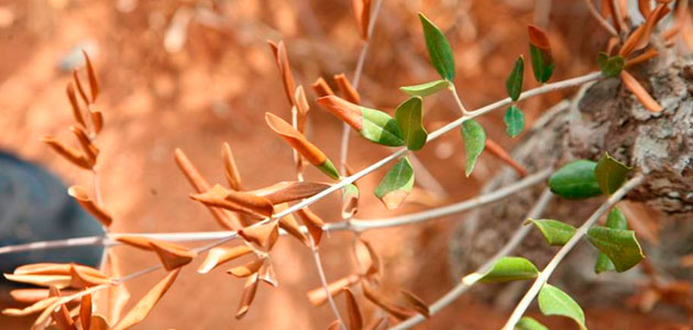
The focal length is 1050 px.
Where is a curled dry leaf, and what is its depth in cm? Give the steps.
Location: (235, 201)
Endpoints: (190, 195), (272, 209)
Span in pixels = sqrt((272 - 190)^2 + (209 - 195)^2) = 83 px
True span ≈ 4.3 cm
Distance from the camera = focal length * true span / span in pixels = 1050 * 4.3 / 83 = 54.4 cm
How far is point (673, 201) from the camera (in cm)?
63.3
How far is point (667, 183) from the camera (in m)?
0.62
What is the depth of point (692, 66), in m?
0.61
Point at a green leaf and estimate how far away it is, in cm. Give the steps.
Location: (438, 48)
Endpoints: (421, 13), (451, 80)
Span in pixels = sqrt((451 - 421)^2 + (80 - 13)^2) = 73 px
True span ≈ 4.3 cm
Distance from the camera = focal length * true span / span in pixels = 1050 * 4.3 / 73 = 61.8 cm
